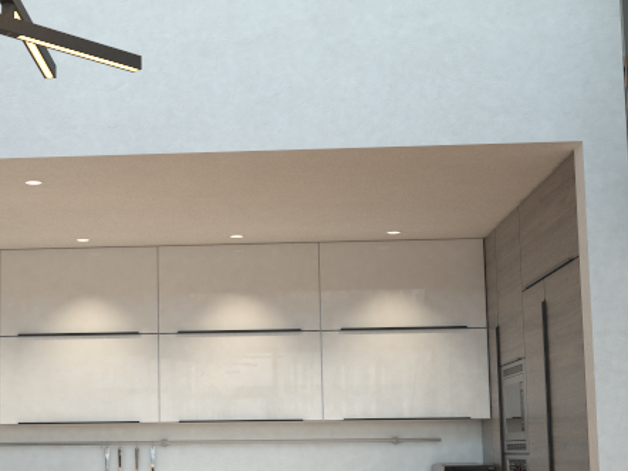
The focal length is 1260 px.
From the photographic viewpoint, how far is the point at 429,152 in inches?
191

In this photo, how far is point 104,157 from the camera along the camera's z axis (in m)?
4.71

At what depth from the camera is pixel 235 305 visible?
670 centimetres

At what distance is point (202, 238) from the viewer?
6.55m

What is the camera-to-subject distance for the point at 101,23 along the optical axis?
4.77 m

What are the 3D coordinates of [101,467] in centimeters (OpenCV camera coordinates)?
(-117, 128, 683)

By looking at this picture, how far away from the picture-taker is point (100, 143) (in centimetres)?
469

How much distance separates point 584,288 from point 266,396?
2331 millimetres

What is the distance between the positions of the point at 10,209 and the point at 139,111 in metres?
1.22

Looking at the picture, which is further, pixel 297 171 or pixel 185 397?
pixel 185 397

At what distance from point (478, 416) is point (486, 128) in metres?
2.32

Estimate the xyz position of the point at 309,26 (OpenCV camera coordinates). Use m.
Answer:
(-0.02, -0.78, 4.80)

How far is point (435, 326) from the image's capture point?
6.70 m

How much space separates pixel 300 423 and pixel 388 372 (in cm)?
61

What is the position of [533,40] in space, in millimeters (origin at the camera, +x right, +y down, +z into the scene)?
(796, -711, 4813)

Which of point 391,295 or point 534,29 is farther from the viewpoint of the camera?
point 391,295

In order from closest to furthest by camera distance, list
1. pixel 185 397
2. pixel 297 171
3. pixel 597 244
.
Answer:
pixel 597 244 < pixel 297 171 < pixel 185 397

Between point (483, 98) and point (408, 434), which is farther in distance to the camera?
point (408, 434)

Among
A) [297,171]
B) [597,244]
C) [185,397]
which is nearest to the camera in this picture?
[597,244]

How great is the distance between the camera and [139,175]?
5.05 meters

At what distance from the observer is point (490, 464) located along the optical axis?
21.3 feet

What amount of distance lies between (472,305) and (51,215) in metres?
2.29

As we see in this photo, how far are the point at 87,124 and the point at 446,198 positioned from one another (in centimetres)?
178
